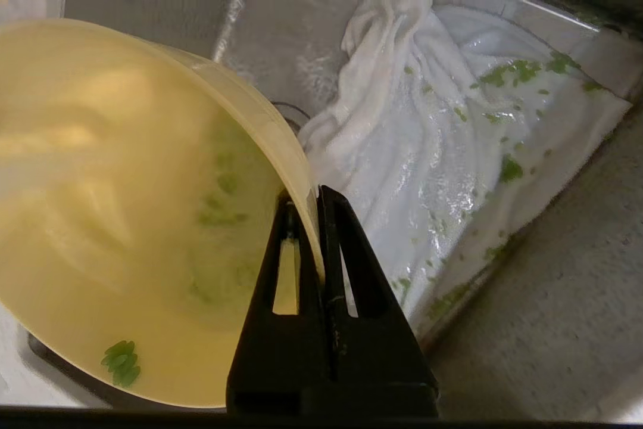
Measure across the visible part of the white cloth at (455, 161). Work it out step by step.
Real size ~ 23.3 cm
Endpoints: (344, 66), (526, 223)
Size in the image = sqrt((526 - 344)**2 + (223 - 66)**2) = 240 px
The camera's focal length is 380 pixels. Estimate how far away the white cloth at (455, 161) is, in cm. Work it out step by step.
Depth = focal length * real size / size in the image = 380 * 23.3 / 240 = 36.9 cm
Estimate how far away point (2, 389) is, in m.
0.424
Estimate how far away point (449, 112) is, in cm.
36.4
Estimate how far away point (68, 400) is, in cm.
38.9
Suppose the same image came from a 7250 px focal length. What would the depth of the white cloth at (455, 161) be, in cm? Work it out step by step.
Depth = focal length * real size / size in the image = 7250 * 23.3 / 240 = 703.9 cm
